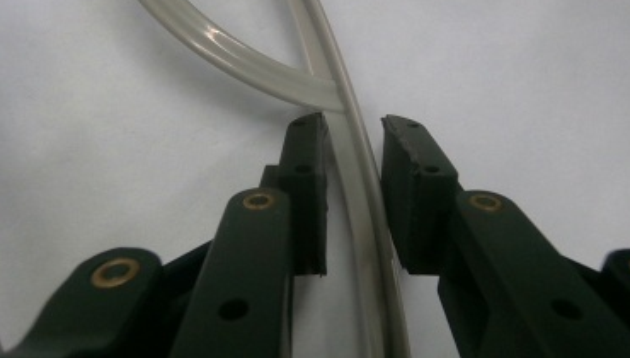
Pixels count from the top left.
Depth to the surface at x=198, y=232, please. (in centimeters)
It's 10.0 centimeters away.
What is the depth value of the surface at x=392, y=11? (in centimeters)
12.3 centimeters.
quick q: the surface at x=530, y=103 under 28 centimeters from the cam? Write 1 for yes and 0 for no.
1
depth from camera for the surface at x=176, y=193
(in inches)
It's 4.0 inches away.
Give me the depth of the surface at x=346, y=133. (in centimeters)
9.4 centimeters from the camera.
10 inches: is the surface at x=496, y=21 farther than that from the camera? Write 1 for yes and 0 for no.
0
